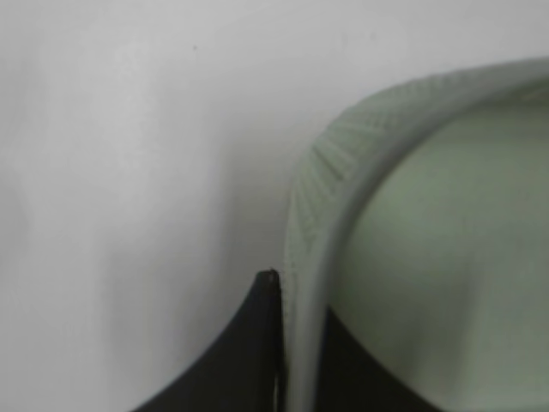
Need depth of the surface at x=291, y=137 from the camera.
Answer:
About 183 mm from the camera.
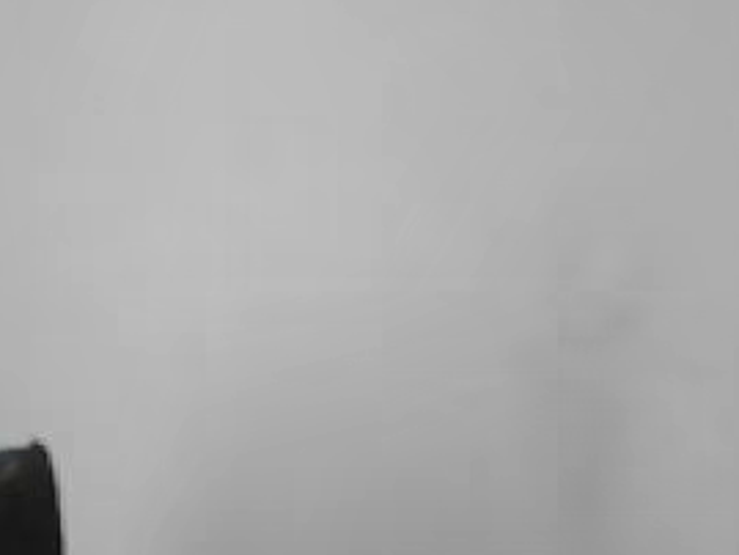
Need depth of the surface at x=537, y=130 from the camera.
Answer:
About 295 mm from the camera.
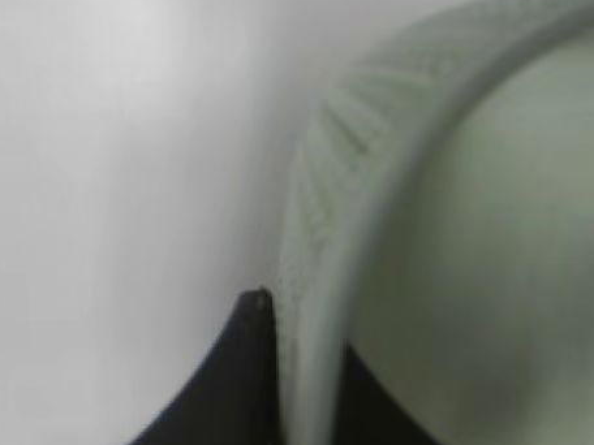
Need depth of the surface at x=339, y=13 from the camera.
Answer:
About 212 mm from the camera.
